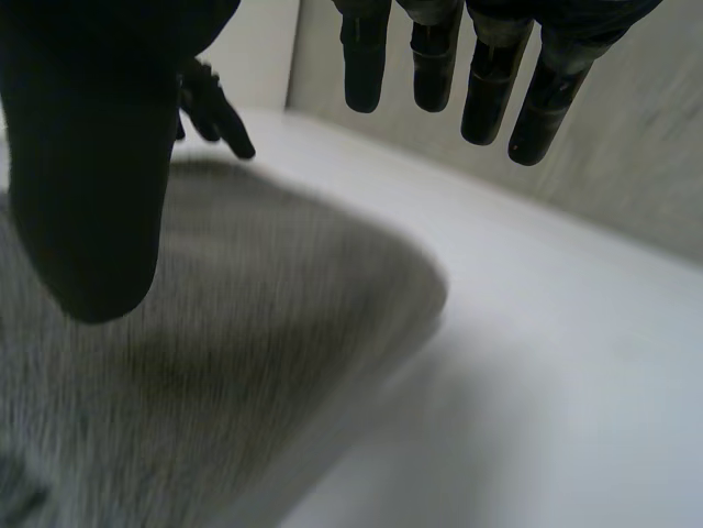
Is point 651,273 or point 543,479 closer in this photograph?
point 543,479

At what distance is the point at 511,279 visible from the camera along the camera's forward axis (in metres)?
0.380

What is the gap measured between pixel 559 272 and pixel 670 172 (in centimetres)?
26.0

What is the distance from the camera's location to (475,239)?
456 mm

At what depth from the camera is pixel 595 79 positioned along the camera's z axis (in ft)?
1.857

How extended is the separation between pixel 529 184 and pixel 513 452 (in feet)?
1.704

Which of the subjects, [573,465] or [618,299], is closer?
[573,465]

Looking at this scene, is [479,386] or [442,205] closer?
[479,386]

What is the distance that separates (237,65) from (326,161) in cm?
34.2

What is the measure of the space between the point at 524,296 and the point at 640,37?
40.8 cm

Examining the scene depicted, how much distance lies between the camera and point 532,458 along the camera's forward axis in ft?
0.706

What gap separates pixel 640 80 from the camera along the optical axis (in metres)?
0.535

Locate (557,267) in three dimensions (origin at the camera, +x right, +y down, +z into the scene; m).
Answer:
(0.208, 0.007, 0.427)

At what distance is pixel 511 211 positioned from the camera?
586mm

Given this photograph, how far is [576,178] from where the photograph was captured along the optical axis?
60.6 cm

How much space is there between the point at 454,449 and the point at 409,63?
68.5cm

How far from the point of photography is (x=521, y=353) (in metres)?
0.285

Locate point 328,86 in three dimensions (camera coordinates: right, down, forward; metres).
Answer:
(-0.038, -0.351, 0.871)

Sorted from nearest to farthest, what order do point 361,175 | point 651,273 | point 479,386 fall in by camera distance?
point 479,386 < point 651,273 < point 361,175

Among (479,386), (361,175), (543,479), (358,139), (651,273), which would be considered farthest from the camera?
(358,139)

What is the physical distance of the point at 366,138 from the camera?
830 mm

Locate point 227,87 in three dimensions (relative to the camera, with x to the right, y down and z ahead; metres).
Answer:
(-0.233, -0.336, 0.839)

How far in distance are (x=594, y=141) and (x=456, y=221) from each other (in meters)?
0.254
